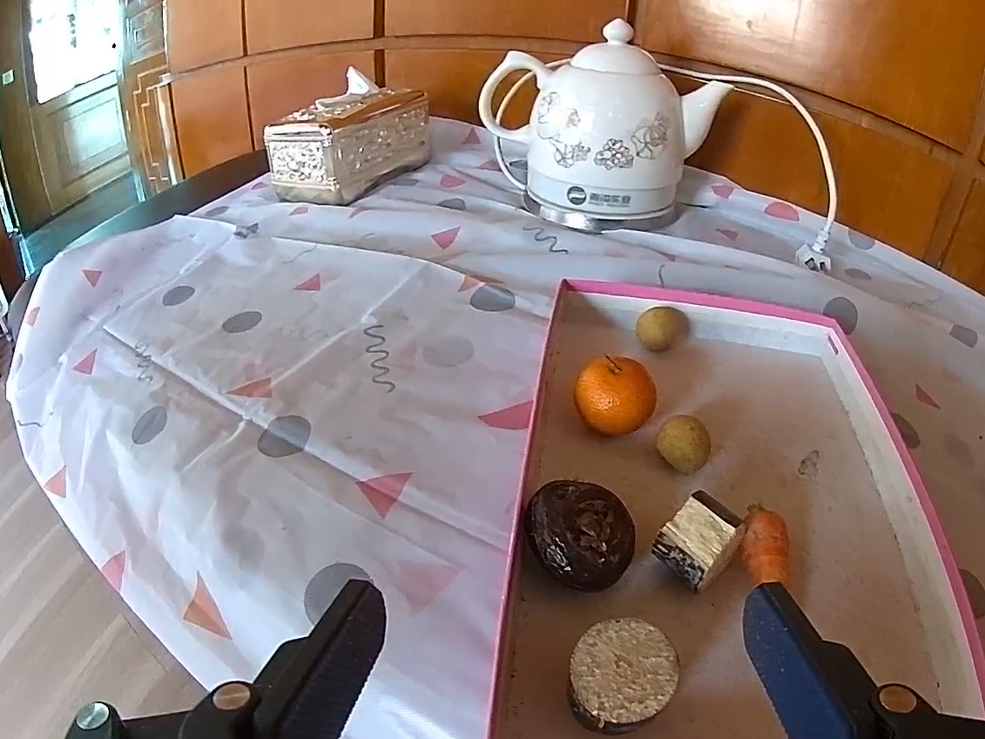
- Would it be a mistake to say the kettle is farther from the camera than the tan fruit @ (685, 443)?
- No
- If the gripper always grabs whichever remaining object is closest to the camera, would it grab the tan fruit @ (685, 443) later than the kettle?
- No
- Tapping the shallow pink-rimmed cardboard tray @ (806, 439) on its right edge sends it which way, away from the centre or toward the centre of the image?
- Toward the centre
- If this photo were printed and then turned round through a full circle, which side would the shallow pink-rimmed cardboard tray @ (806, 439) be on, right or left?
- Right
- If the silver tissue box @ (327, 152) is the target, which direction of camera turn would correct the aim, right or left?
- Left
